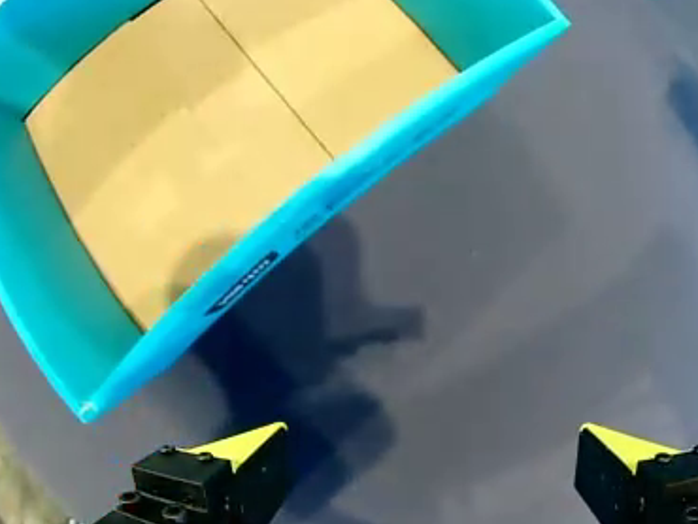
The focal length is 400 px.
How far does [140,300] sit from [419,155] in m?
0.27

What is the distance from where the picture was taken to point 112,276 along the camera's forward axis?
0.975 ft

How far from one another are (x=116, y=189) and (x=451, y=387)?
34.0 centimetres

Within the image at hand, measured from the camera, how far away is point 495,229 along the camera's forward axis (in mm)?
336

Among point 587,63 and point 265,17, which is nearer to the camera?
point 265,17

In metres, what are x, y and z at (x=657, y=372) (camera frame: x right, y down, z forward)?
(0.358, 0.131, 0.354)

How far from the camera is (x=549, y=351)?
339 millimetres

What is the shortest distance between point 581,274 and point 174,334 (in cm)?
35.5

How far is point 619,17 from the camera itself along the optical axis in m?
0.36

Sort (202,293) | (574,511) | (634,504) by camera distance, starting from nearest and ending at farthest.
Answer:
(634,504)
(202,293)
(574,511)

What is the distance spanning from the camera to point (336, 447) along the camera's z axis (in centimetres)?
31.7

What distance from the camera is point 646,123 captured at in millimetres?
362

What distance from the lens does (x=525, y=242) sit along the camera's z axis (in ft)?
1.11

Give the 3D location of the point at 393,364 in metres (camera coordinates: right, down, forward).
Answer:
(0.035, 0.085, 0.324)

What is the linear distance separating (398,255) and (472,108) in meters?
0.15

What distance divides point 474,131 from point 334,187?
0.20m

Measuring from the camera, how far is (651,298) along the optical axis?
0.35 meters

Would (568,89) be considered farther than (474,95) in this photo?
Yes

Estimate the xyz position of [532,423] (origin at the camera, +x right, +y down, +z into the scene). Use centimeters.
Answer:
(17.4, 15.9, 33.5)

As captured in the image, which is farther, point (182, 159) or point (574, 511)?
point (574, 511)

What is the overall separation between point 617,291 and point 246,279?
0.36 metres

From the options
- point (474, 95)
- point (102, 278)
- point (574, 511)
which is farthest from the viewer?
point (574, 511)

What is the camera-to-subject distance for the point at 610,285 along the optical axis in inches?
13.71
